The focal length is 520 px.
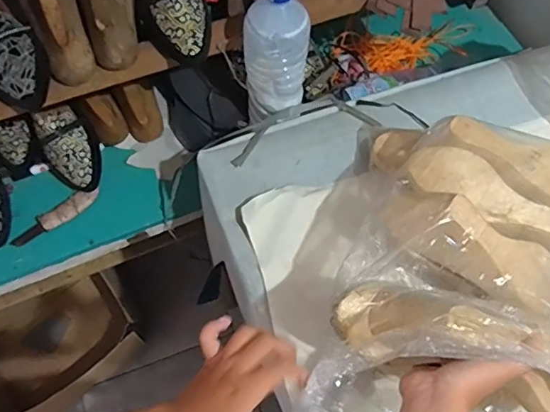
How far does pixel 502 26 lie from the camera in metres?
1.020

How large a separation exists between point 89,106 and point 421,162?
1.741ft

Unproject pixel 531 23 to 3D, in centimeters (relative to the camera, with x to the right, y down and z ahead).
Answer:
(48.0, -34.2, 96.6)

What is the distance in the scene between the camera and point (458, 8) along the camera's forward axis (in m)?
1.042

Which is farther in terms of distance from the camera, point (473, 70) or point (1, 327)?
point (1, 327)

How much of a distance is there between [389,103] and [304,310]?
0.334 metres

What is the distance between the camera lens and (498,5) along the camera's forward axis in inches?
39.74

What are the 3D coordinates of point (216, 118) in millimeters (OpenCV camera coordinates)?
(-93, -141, 845)

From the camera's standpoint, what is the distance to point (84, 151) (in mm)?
805

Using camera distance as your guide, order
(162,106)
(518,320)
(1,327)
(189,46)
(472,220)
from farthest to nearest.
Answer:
1. (1,327)
2. (162,106)
3. (189,46)
4. (472,220)
5. (518,320)

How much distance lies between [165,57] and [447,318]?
51.2cm

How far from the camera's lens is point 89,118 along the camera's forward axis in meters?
0.834

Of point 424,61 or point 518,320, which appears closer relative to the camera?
point 518,320

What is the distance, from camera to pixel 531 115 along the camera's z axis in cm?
74.4

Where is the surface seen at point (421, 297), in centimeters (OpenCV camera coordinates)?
(13.4, 8.3, 46.6)

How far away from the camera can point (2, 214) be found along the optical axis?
0.780 meters

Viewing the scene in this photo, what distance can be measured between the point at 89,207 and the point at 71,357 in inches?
26.34

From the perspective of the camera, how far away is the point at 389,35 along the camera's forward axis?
37.97 inches

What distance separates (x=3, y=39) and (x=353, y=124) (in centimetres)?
45.5

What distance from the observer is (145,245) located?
1.220 m

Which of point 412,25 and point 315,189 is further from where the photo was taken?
point 412,25

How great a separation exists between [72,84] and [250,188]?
26.4 cm

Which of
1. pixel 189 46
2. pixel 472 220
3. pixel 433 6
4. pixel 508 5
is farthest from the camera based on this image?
pixel 508 5
